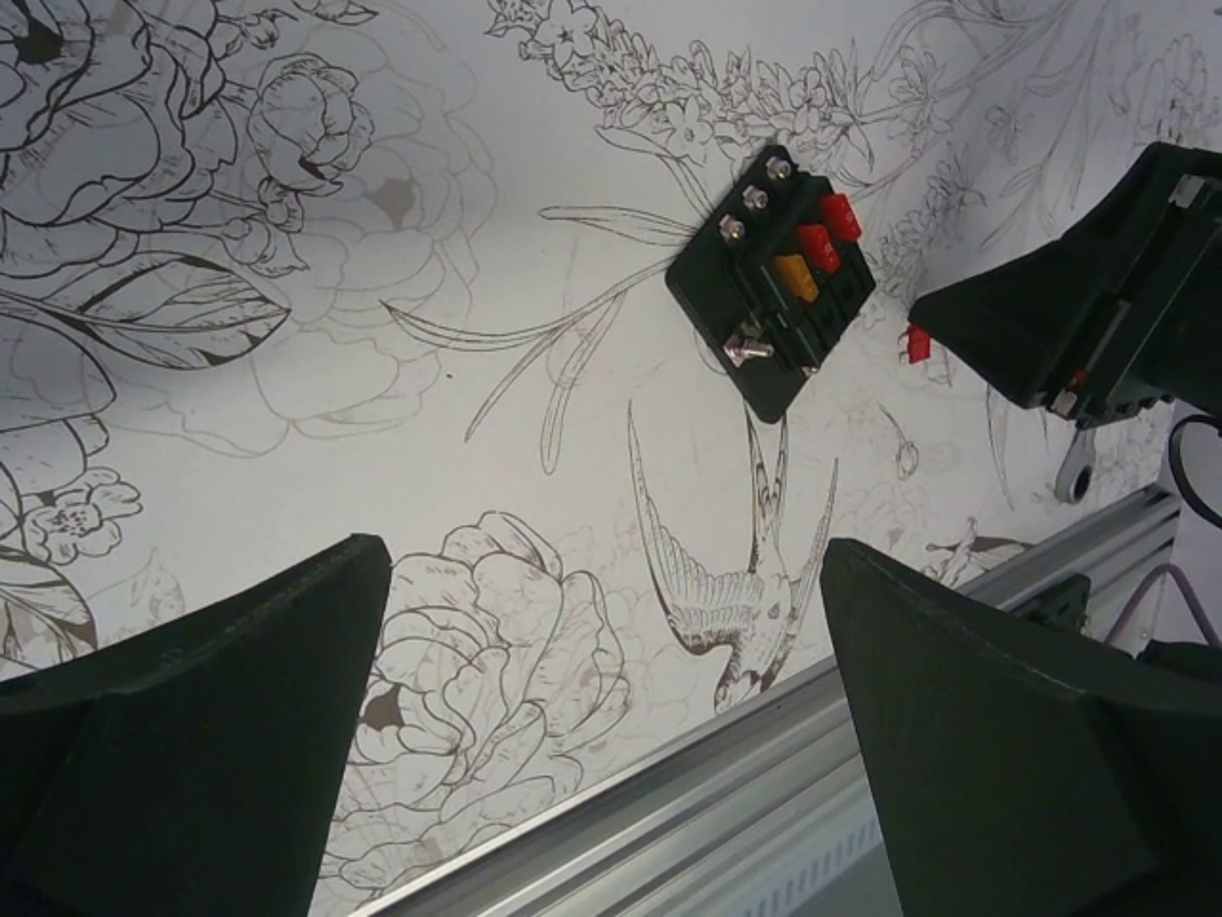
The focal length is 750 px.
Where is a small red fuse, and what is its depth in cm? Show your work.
Location: (816, 239)
Edges: (810, 225), (833, 272)
Span in the image = √((833 − 810)² + (272 − 225)²) = 52 px
Physical span ≈ 1.9 cm
Depth = focal length × physical span ÷ span in the image = 750 × 1.9 ÷ 52 = 27.4 cm
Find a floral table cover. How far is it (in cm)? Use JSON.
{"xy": [337, 253], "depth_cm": 19.5}
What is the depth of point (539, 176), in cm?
22.3
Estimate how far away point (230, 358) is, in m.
0.19
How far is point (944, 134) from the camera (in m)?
0.34
